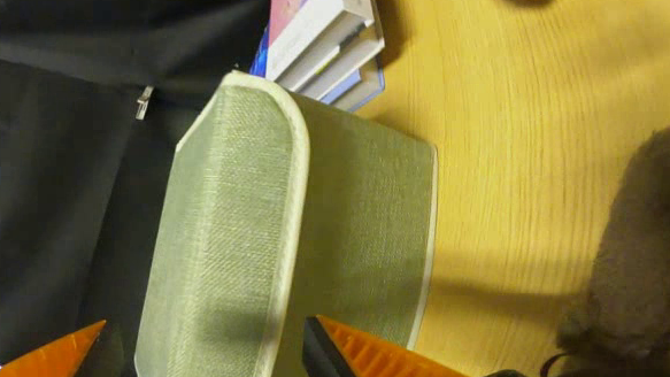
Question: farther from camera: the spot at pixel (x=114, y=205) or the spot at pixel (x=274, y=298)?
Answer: The spot at pixel (x=114, y=205)

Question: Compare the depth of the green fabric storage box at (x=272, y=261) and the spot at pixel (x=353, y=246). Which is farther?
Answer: The spot at pixel (x=353, y=246)

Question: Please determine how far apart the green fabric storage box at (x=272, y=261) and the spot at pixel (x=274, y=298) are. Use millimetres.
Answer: Roughly 24 millimetres

